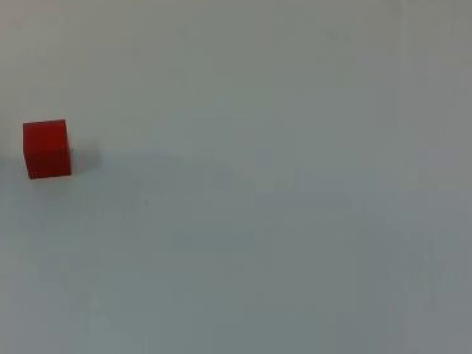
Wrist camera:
How wide is the small red cube from the gripper's point of view? Use m.

0.031 m

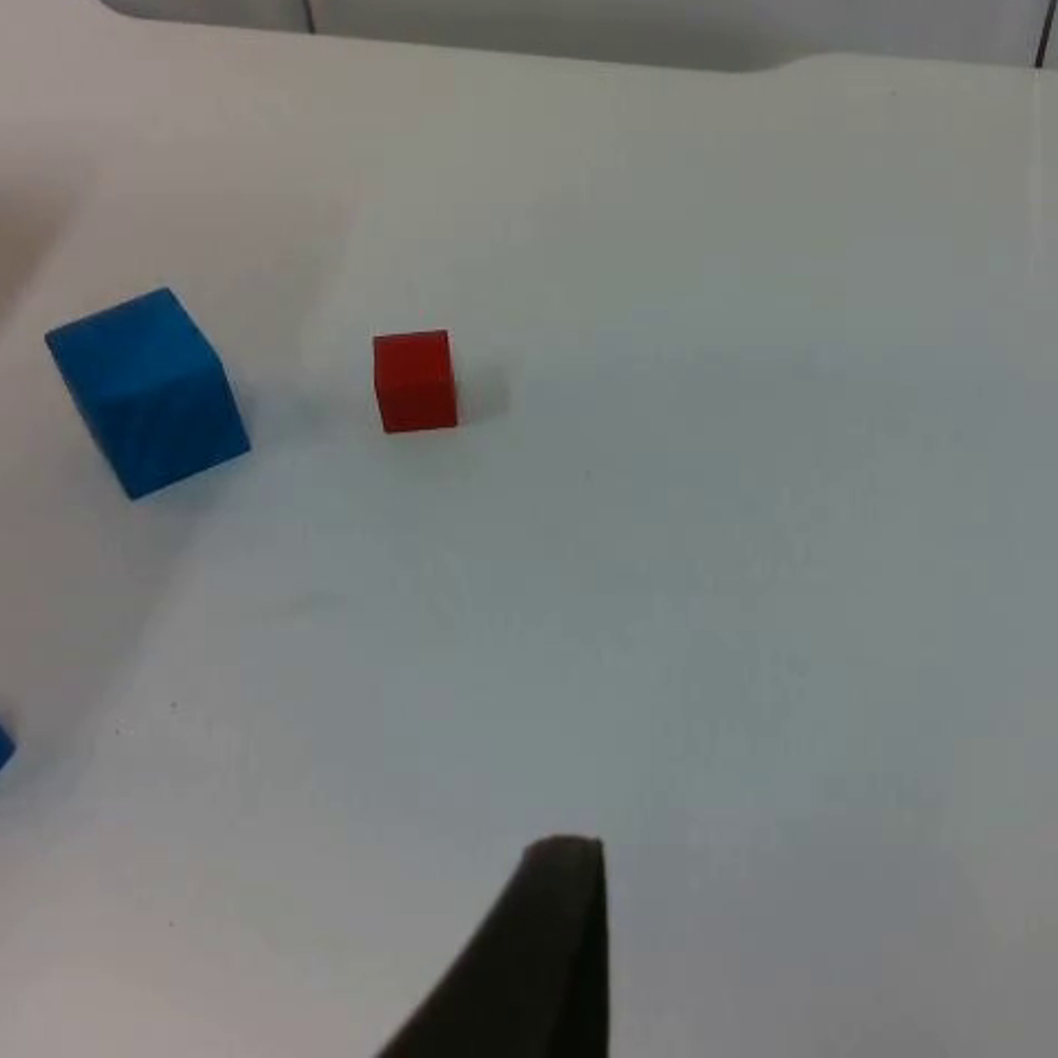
How wide is the large blue cube from the gripper's point of view? Use m.

0.051 m

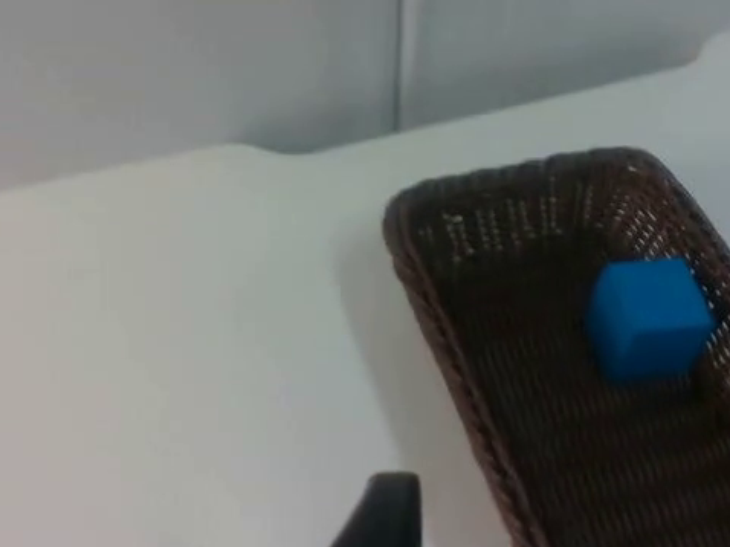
How wide is the cube from the gripper's point of view? Use m.

0.077 m

